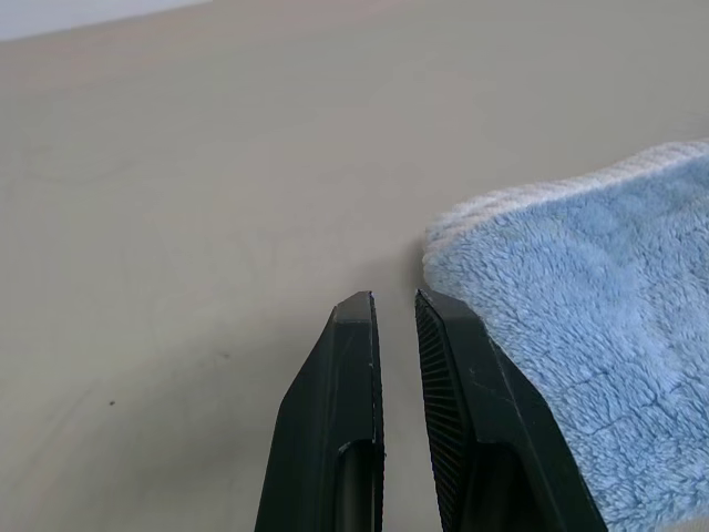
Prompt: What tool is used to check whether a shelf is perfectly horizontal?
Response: A spirit level

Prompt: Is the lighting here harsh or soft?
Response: The lighting is soft and rather dim, with only faint, blurry shadows.

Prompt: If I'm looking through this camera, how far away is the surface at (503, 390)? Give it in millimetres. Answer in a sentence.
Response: The range from the camera to the surface at (503, 390) is 65 mm.

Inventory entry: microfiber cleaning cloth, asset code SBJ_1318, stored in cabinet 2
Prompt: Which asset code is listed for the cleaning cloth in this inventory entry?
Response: The asset code listed for the cleaning cloth is SBJ_1318.

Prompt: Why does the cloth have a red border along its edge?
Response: The border along the cloth's edge is actually white, not red.

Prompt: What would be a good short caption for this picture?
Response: Gripper beside a fluffy cloth

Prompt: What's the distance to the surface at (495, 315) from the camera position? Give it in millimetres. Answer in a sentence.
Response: The picture puts the surface at (495, 315) at a depth of 112 mm.

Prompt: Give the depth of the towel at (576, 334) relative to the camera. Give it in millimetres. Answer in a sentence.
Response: Looking through the camera, the towel at (576, 334) is about 109 mm away.

